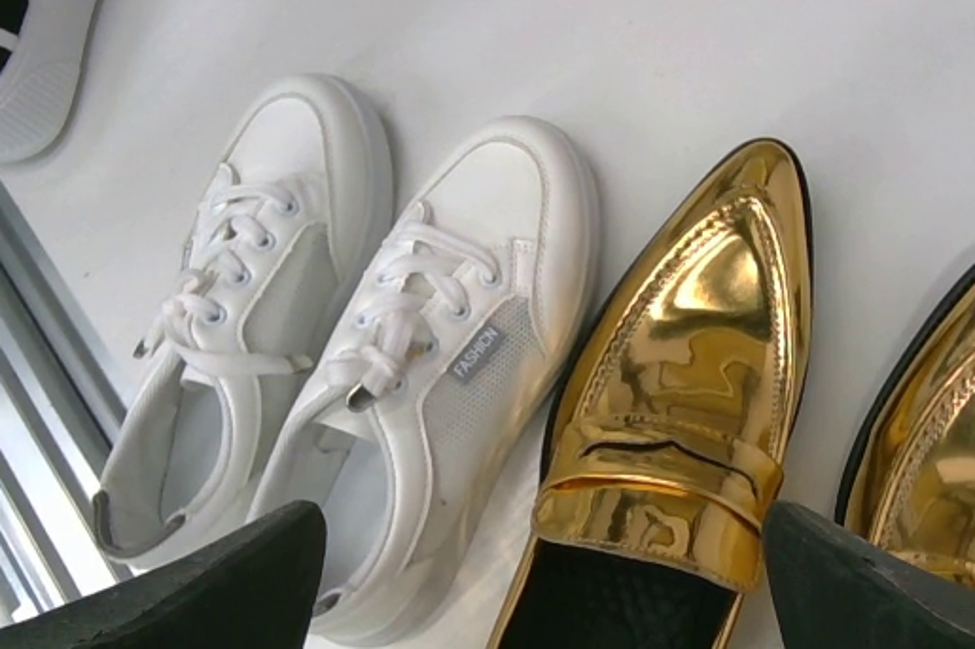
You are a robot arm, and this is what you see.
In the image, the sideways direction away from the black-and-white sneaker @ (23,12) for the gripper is right.
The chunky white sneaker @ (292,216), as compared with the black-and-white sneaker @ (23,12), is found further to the right in the image.
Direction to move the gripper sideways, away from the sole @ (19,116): right.
